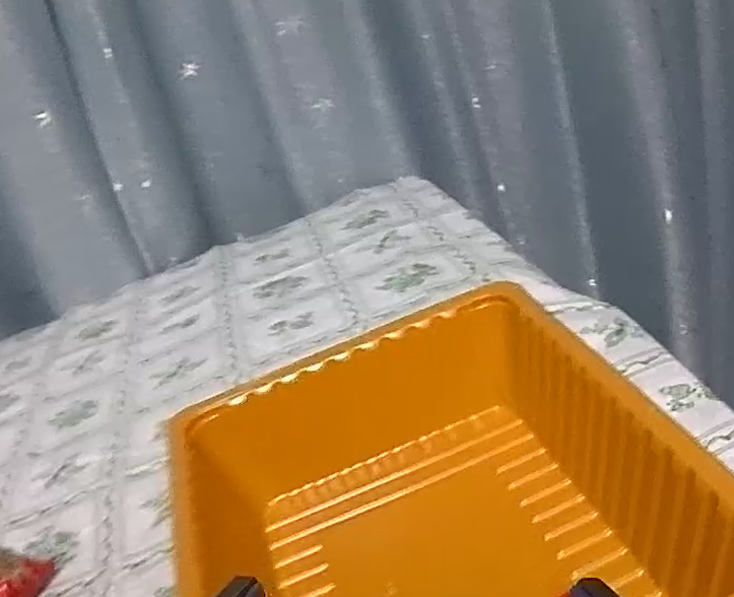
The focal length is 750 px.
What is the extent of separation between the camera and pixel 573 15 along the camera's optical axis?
2.960 ft

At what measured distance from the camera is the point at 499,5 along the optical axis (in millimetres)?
910

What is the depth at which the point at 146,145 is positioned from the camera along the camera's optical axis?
2.776 feet

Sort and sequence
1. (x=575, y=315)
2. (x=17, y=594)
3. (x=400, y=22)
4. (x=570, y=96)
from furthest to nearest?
1. (x=570, y=96)
2. (x=400, y=22)
3. (x=575, y=315)
4. (x=17, y=594)

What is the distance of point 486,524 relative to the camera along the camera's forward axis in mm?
363

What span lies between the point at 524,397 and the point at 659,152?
24.75 inches

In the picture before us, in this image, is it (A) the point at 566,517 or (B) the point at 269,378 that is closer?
(A) the point at 566,517

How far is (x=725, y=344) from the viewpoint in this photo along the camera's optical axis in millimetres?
1214

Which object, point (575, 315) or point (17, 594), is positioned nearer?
point (17, 594)

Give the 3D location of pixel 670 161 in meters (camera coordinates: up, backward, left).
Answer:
(0.187, -0.925, -0.388)

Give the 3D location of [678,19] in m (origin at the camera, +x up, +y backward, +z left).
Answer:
(0.394, -0.932, -0.413)

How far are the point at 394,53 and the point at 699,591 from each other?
74.9 centimetres

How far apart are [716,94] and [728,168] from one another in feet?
0.42

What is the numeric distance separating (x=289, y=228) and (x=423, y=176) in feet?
0.61

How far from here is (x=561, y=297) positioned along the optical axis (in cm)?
53.0

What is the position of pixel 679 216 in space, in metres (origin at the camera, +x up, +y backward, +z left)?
(0.119, -0.956, -0.414)

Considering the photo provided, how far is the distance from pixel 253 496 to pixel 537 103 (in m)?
0.72

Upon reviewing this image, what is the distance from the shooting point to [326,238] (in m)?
0.78

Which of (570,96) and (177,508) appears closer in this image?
(177,508)

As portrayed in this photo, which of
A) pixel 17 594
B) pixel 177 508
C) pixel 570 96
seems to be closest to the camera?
pixel 177 508

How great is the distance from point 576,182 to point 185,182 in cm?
51.8

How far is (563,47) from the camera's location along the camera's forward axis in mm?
937

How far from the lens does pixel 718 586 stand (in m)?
0.24
